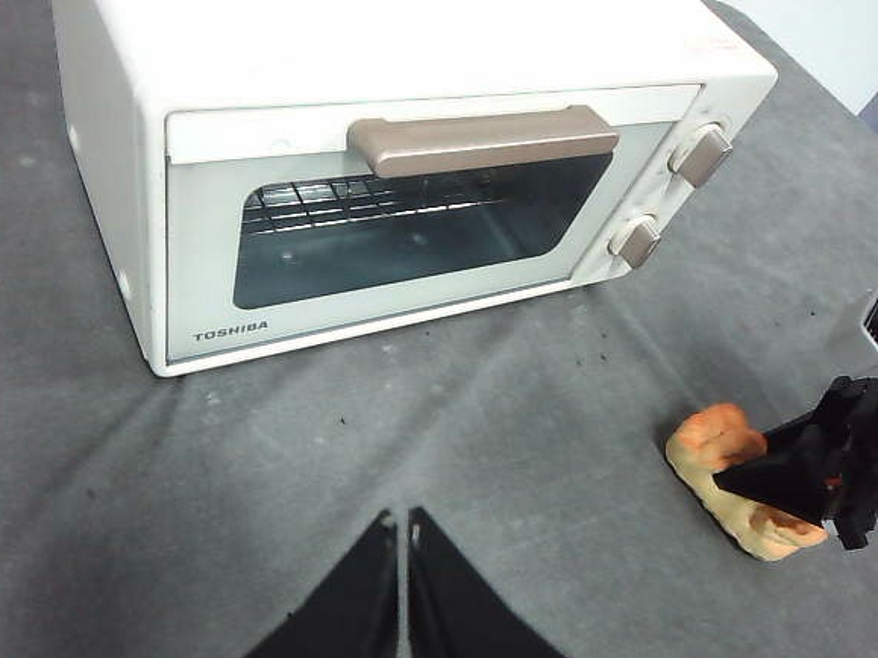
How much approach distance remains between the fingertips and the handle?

19.8 cm.

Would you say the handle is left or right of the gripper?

Right.

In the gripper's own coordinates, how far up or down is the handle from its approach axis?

Up by 5.7 cm.

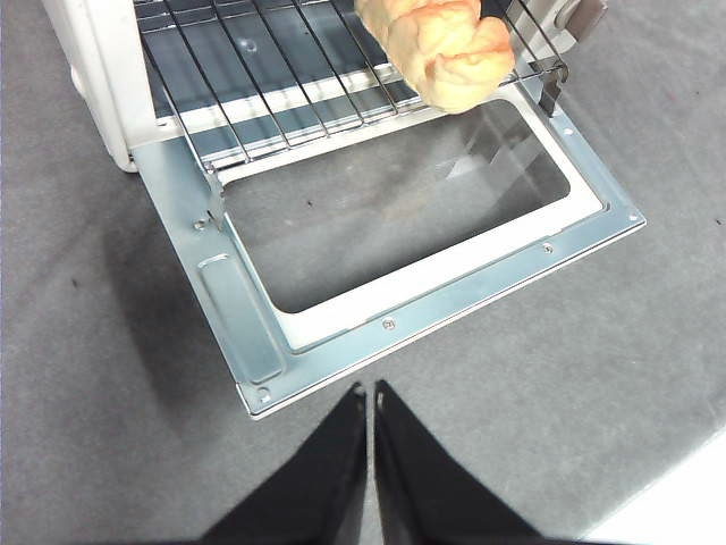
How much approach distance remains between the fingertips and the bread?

18.5 cm.

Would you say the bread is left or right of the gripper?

Right.

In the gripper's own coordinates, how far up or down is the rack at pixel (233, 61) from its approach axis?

Up by 8.3 cm.

